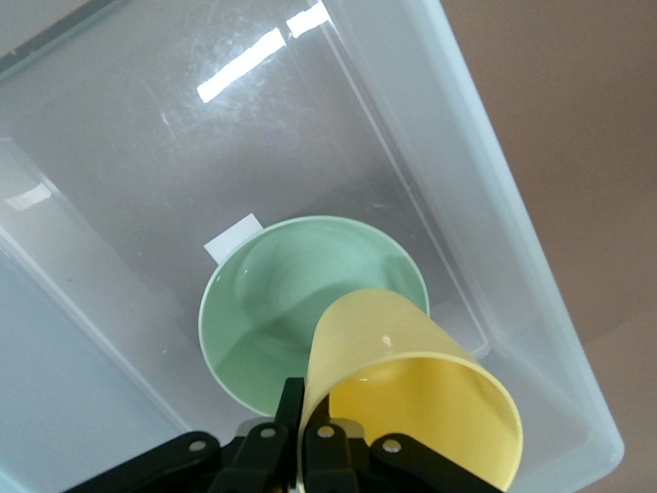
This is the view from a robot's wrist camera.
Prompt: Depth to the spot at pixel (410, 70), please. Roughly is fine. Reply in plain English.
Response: I'd say 212 mm.

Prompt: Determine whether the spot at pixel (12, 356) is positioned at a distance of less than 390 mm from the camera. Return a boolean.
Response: True

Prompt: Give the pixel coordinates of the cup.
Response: (411, 380)

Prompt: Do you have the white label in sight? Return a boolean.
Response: True

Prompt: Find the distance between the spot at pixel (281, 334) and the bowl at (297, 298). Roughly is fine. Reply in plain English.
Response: Looks like 26 mm.

